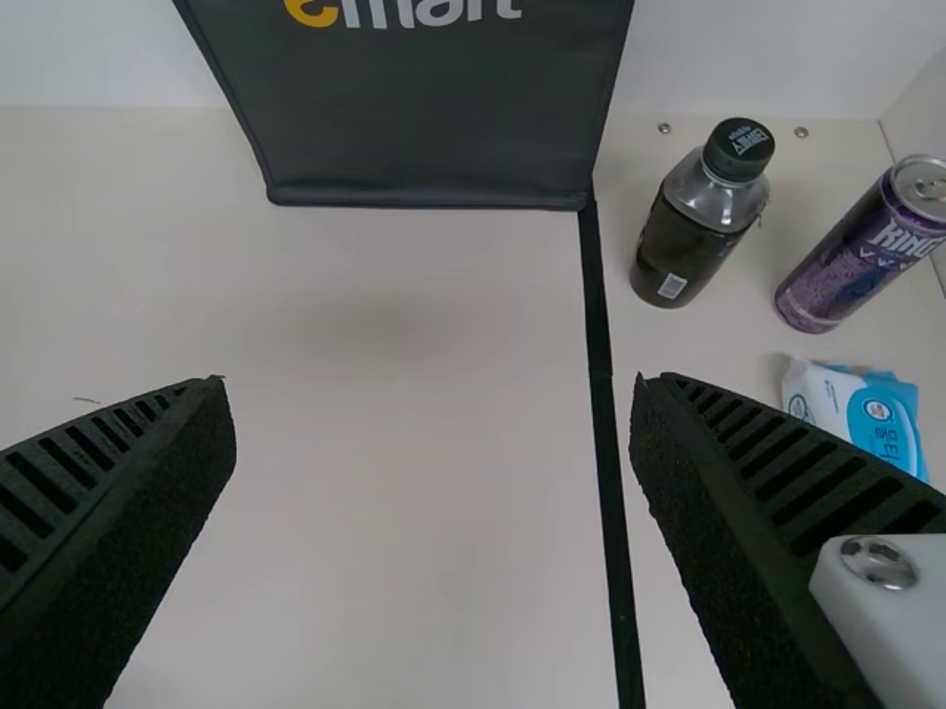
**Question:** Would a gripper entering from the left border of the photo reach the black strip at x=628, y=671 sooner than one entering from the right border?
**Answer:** no

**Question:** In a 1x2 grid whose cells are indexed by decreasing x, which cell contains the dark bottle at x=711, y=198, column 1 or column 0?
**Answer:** column 0

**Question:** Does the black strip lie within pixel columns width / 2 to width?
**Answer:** yes

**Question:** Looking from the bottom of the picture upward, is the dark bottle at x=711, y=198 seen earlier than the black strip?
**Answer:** no

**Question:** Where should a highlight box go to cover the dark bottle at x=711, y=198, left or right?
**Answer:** right

